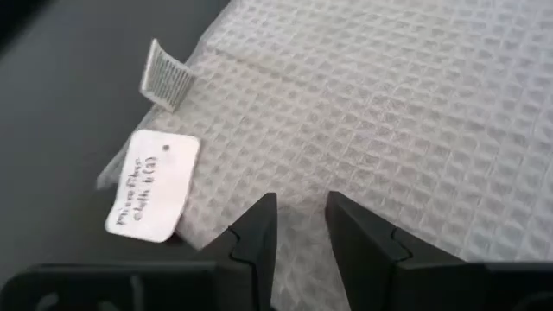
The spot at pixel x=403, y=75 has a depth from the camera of 11.7 cm.
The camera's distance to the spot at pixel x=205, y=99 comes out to 13.7 cm.
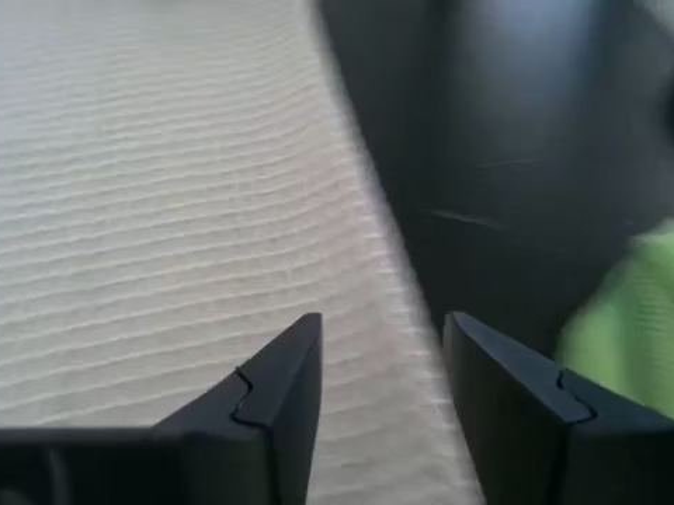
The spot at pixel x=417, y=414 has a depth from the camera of 13.9 cm.
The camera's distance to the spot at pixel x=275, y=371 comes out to 7.4 cm.
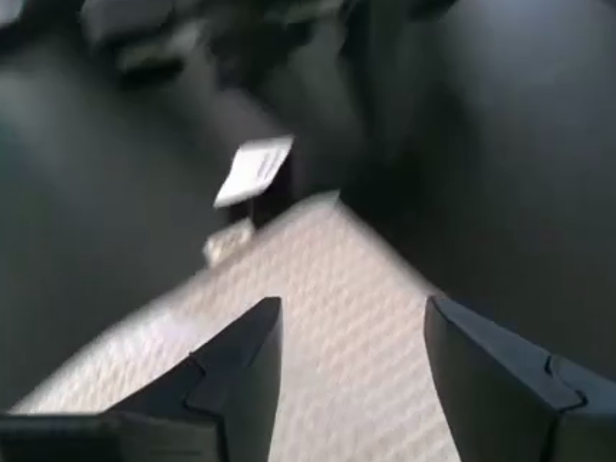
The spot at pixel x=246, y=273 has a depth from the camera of 23.1 cm.
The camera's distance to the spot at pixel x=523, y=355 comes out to 7.4 cm.
